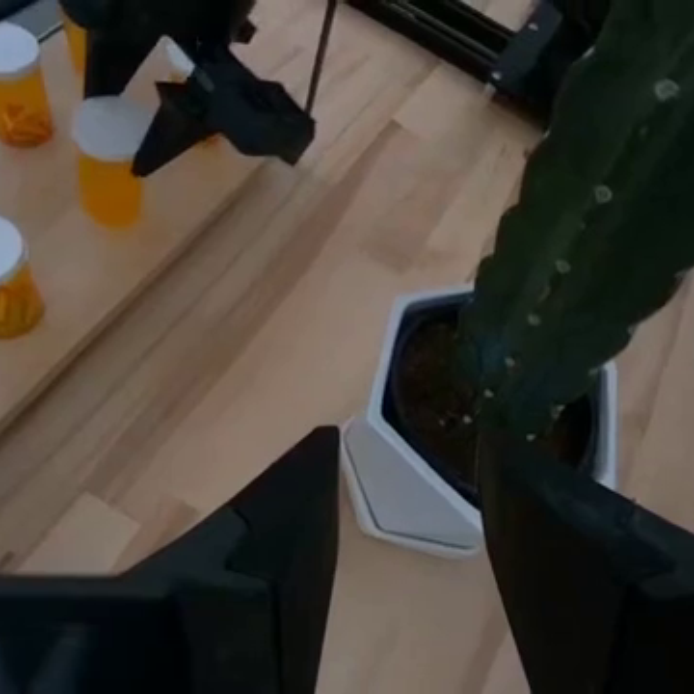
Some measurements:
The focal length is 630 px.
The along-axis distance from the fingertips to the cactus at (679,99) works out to 73 millimetres.
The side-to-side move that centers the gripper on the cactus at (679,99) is 70 millimetres right.
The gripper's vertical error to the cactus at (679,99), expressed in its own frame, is 62 millimetres up.
